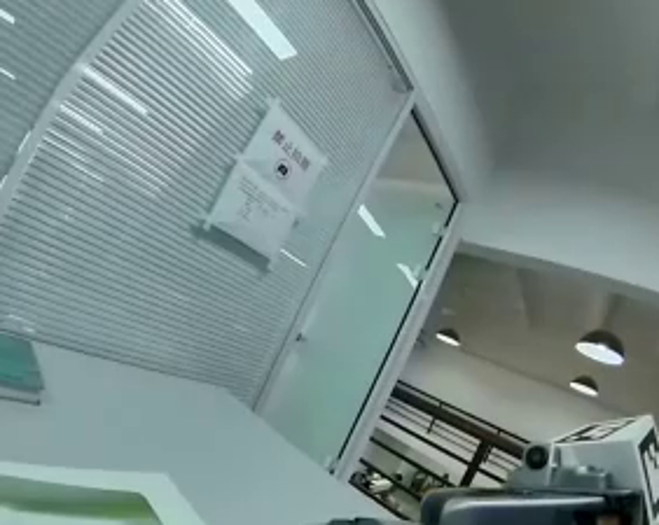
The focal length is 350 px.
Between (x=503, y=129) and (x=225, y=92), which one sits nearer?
(x=225, y=92)

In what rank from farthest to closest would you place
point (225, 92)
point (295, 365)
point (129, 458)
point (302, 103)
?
point (295, 365)
point (302, 103)
point (225, 92)
point (129, 458)

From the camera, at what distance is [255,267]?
4.285 ft

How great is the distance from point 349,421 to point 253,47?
192.1 cm

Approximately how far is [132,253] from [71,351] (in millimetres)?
324

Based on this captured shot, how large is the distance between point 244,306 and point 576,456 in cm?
121.5

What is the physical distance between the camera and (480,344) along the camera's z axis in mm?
5237

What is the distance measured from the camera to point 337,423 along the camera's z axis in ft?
6.246

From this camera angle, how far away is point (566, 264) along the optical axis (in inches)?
78.04

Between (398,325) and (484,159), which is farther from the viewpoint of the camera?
(484,159)

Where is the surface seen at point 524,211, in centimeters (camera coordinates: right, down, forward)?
(136.3, -41.3, 233.2)

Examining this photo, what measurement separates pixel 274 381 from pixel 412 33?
5.912 ft

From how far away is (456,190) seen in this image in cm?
235.3

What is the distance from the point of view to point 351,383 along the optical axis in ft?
6.310

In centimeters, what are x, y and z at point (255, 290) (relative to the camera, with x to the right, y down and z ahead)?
(-27.6, 10.0, 131.7)

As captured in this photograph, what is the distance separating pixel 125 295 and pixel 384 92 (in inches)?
54.93

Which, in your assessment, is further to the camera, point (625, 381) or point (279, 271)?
point (625, 381)

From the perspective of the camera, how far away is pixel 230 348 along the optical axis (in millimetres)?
1268

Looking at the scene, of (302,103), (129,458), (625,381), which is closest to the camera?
(129,458)

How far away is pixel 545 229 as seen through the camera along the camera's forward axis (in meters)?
2.176

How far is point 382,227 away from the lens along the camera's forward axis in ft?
6.146

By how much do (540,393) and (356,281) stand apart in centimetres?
442.8

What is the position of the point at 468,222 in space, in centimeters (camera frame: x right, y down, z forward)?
(100.2, -31.7, 249.9)
